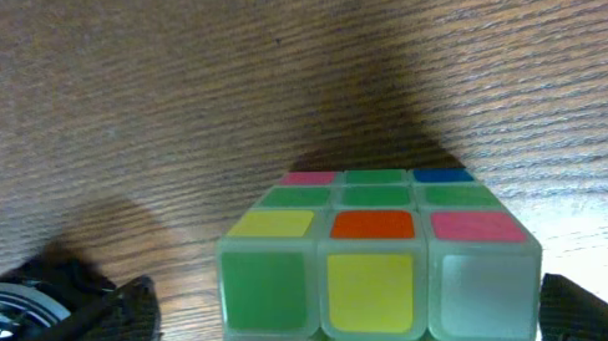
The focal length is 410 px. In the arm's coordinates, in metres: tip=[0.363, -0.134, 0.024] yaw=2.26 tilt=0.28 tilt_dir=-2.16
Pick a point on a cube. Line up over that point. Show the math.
Cube: at (373, 245)
Going straight down, the gripper lands at: (336, 299)
Offset right in the image: about 0.008 m
Offset up in the image: about 0.023 m
Image right, in the arm's axes = (cos(yaw), sin(yaw)) = (cos(2.26), sin(2.26)) = (-0.636, 0.772)
Image up, in the arm's axes = (-sin(yaw), cos(yaw)) = (-0.772, -0.636)
Move = offset right * image right + offset up * image up = 0.008 * (-0.636, 0.772) + 0.023 * (-0.772, -0.636) = (-0.023, -0.008) m
New position = tip + move = (0.363, -0.134) + (-0.023, -0.008) = (0.340, -0.142) m
Length of the move = sqrt((-0.023)^2 + (-0.008)^2) = 0.024 m
Lined up to begin with (within 0.02 m)? 0.024 >= 0.02, so no
